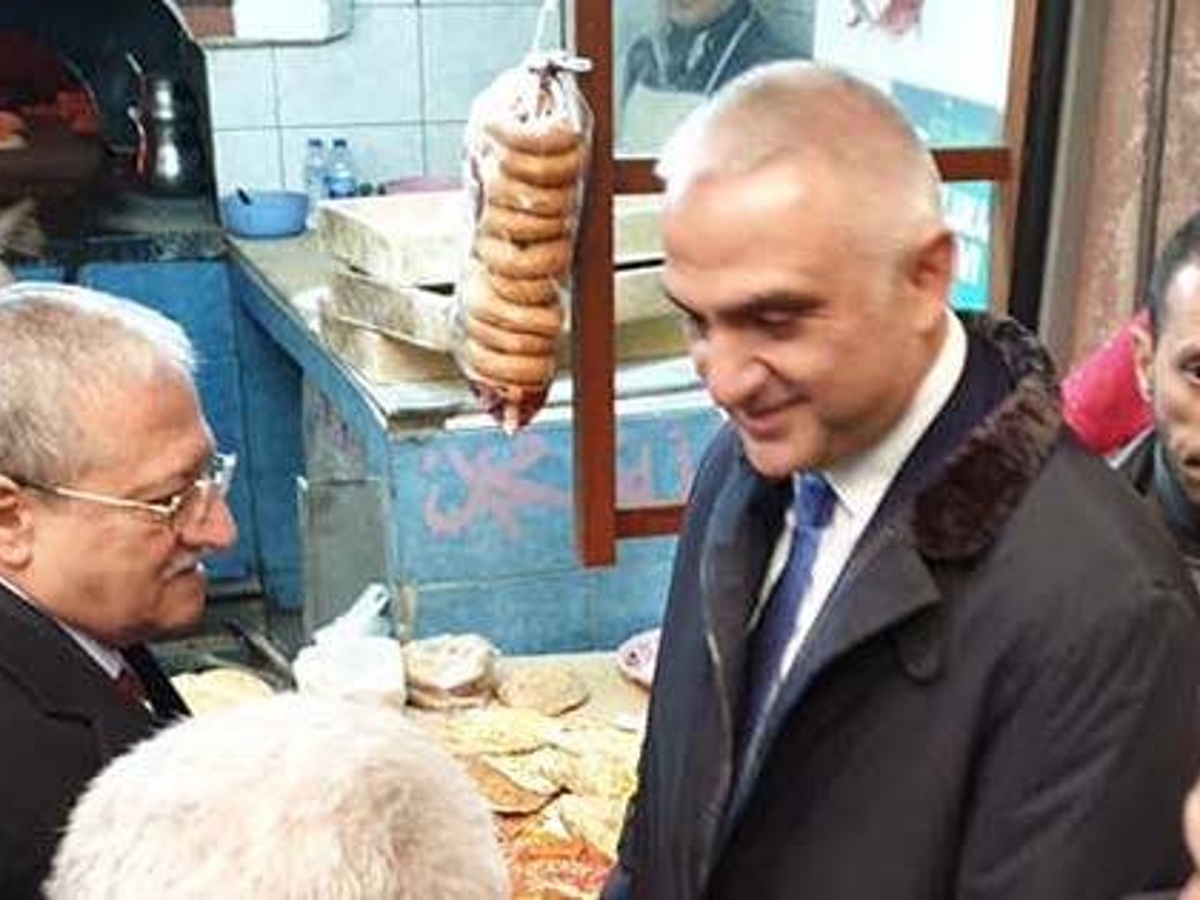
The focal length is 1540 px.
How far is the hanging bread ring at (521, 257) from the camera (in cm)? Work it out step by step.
Edges: (472, 256), (570, 260)
Real span ≈ 14.0 cm
Apparent span = √((570 - 472)² + (260 - 256)²) = 98 px
Depth = focal length · real span / apparent span = 1540 · 14.0 / 98 = 220.0 cm
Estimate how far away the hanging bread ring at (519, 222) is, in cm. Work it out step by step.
Edges: (478, 220), (572, 232)
Real span ≈ 13.3 cm
Apparent span = √((572 - 478)² + (232 - 220)²) = 95 px
Depth = focal length · real span / apparent span = 1540 · 13.3 / 95 = 215.6 cm
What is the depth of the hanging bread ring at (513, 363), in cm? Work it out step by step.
Edges: (458, 358), (557, 369)
Real span ≈ 14.5 cm
Apparent span = √((557 - 458)² + (369 - 358)²) = 100 px
Depth = focal length · real span / apparent span = 1540 · 14.5 / 100 = 223.3 cm
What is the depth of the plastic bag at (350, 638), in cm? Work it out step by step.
Edges: (372, 584), (372, 703)
Real span ≈ 19.6 cm
Apparent span = 703 - 584 = 119 px
Depth = focal length · real span / apparent span = 1540 · 19.6 / 119 = 253.6 cm
